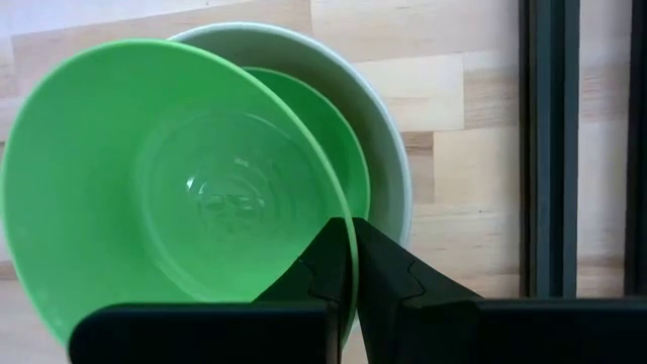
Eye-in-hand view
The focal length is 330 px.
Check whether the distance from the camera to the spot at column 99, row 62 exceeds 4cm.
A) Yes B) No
A
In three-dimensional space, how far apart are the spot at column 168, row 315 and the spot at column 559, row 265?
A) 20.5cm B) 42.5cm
A
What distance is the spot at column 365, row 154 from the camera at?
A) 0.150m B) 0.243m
A
